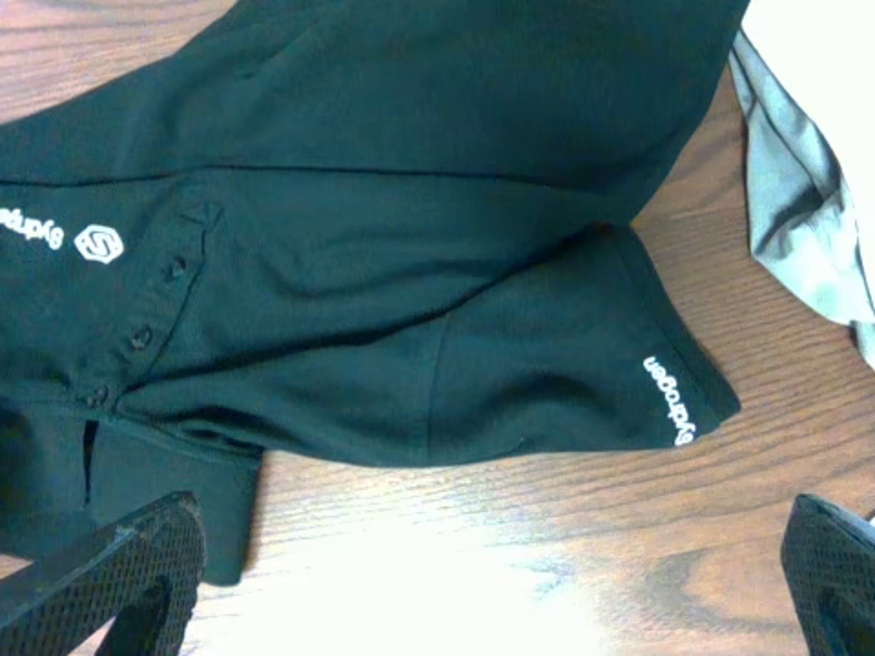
Relative to the hand, does the logo at pixel (664,379) fall on the left or right?
A: right B: left

A

What's the remaining forward stroke to the logo at pixel (664,379)?
A: 199 millimeters B: 302 millimeters

A

